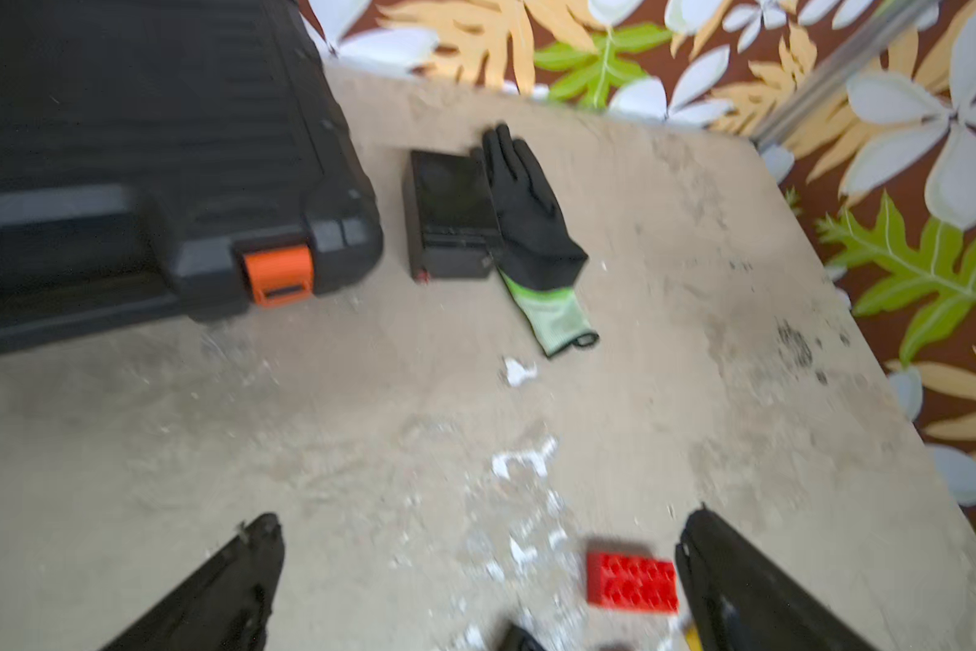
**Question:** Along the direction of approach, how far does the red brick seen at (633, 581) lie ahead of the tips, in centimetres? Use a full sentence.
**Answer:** Measured along the approach axis, the fingertips are short of the red brick seen at (633, 581) by 11.6cm.

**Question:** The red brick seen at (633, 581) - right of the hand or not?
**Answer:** Yes

